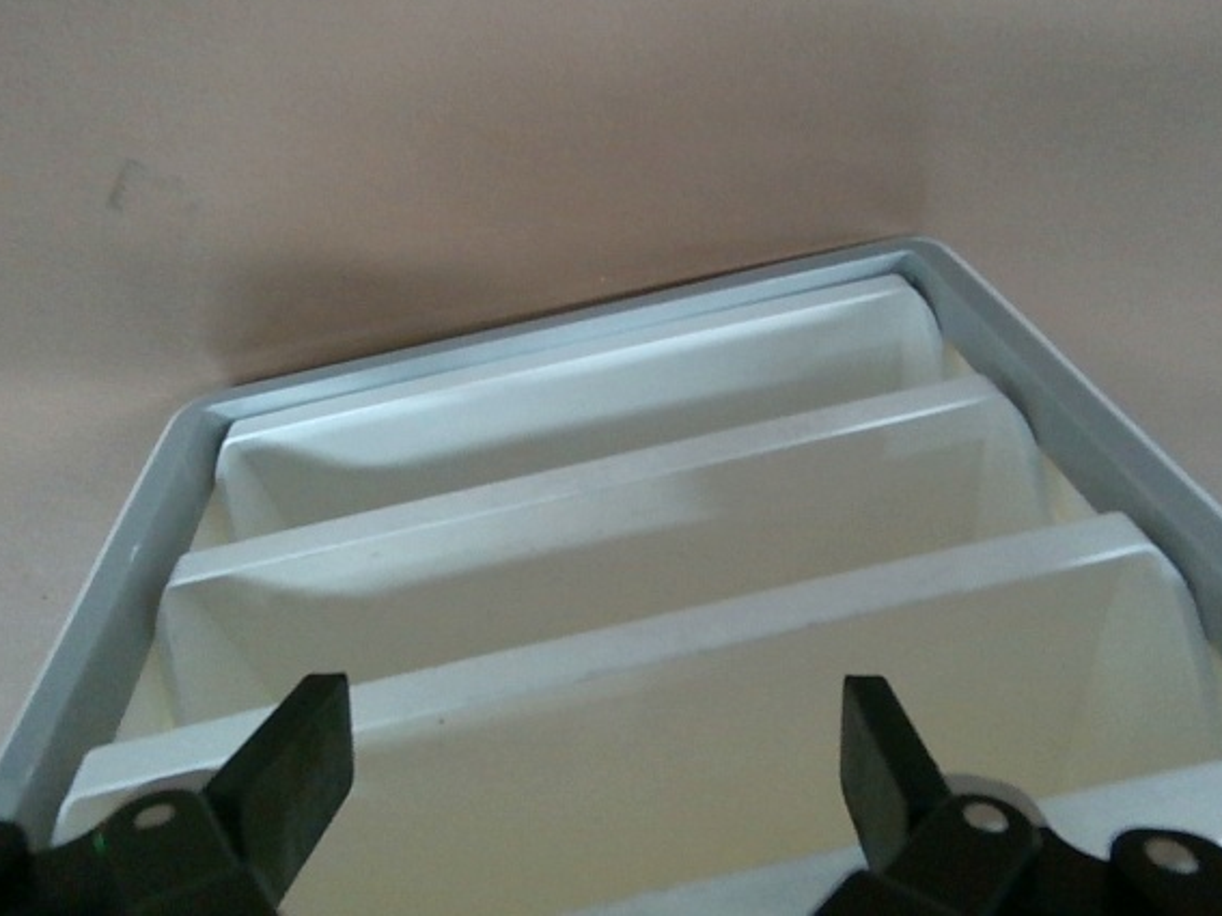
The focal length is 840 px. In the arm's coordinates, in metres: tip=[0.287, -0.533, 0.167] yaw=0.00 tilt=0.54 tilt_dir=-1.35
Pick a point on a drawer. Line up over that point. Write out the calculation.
Drawer: pixel (664, 636)
Where the gripper would land: (554, 315)
Offset right in the image ≈ 0.017 m
Offset up in the image ≈ -0.006 m
Image right, in the arm's axes = (cos(yaw), sin(yaw)) = (cos(0.00), sin(0.00)) = (1.000, 0.000)
Image up, in the arm's axes = (-sin(yaw), cos(yaw)) = (0.000, 1.000)
Move = offset right · image right + offset up · image up = 0.017 · (1.000, 0.000) + (-0.006) · (0.000, 1.000) = (0.017, -0.006) m
Target = tip + move = (0.287, -0.533) + (0.017, -0.006) = (0.304, -0.539) m
Distance to move = √(0.017² + (-0.006)²) = 0.018 m
Lined up to begin with (within 0.02 m)? 0.018 < 0.02, so yes
